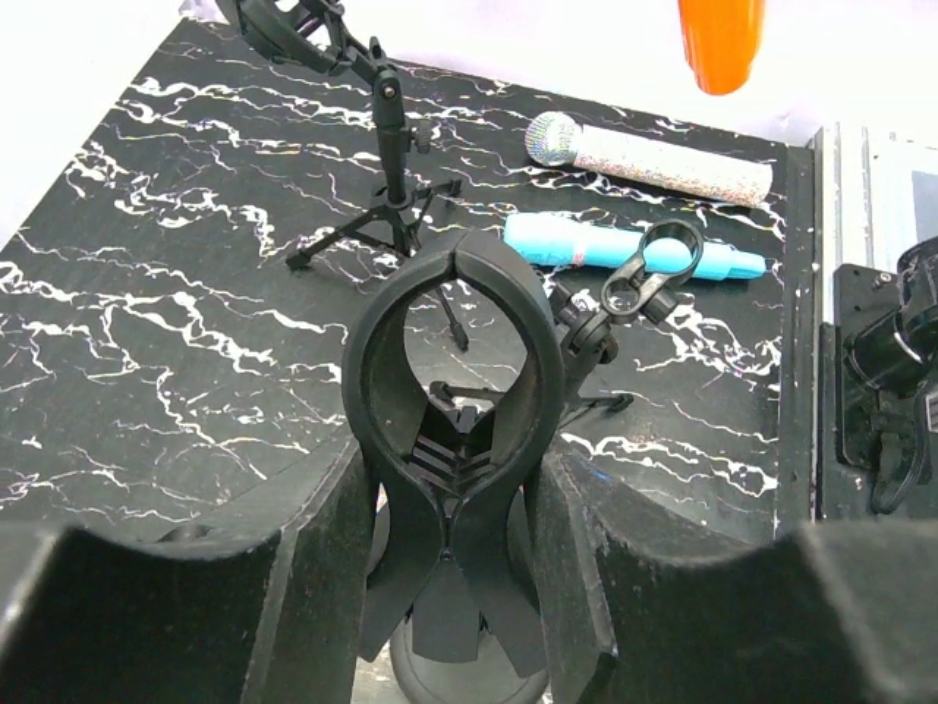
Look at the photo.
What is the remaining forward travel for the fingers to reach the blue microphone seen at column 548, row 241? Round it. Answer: 12 in.
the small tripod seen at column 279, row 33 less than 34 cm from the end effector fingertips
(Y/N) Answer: Y.
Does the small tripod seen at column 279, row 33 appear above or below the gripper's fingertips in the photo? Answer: Above.
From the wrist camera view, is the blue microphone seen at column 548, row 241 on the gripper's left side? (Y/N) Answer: N.
